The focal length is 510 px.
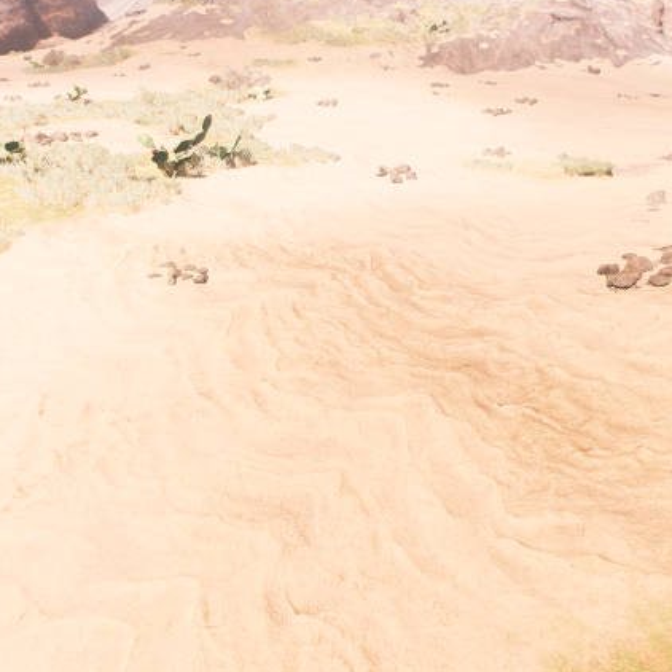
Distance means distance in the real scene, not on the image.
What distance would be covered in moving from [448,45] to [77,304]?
716 inches

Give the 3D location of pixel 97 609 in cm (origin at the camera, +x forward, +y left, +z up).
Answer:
(179, 79, -90)

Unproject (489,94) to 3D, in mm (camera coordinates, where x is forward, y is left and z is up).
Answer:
(13295, -4185, 6583)

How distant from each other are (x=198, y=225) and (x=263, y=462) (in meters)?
3.07

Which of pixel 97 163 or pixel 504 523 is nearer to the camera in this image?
pixel 504 523

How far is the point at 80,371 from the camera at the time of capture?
2.82 metres

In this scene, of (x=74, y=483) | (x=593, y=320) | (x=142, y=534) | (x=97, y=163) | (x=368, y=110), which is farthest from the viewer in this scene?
(x=368, y=110)

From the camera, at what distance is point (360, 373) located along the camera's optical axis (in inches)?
115

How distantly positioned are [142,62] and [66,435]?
645 inches

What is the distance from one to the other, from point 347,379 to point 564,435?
112 cm

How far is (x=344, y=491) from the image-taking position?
2.20 m

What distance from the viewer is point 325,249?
4.36 metres

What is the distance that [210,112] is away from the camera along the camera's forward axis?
10099 mm

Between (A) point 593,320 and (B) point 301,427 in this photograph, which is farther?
(A) point 593,320

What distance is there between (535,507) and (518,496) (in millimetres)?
88

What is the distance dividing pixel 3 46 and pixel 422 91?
15558 mm

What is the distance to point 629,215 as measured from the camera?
4.61 m

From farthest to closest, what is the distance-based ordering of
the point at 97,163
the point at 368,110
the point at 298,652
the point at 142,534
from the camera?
the point at 368,110
the point at 97,163
the point at 142,534
the point at 298,652

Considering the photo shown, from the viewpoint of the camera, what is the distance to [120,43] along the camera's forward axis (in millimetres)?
17031

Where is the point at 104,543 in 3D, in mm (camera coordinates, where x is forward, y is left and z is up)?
(1997, 867, -770)

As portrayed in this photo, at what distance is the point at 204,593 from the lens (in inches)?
71.6

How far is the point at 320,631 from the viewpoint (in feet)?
5.55

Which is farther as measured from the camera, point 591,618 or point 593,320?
point 593,320
